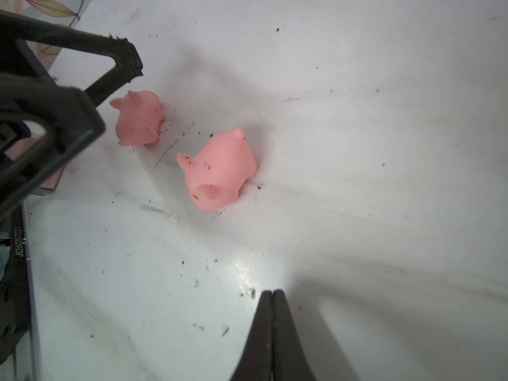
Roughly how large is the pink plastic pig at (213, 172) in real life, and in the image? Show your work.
Physical size: about 3.9 cm
Opposite edges: (185, 183), (253, 157)
Size in the image = sqrt((253 - 185)^2 + (183 - 157)^2) = 73 px
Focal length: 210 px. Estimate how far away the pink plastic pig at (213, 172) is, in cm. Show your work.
Distance = focal length * physical size / size in the image = 210 * 3.9 / 73 = 11.2 cm
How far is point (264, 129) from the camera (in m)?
0.132
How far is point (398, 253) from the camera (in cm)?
8.9
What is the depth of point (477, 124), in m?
0.087
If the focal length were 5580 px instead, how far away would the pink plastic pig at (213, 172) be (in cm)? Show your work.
Distance = focal length * physical size / size in the image = 5580 * 3.9 / 73 = 298.1 cm
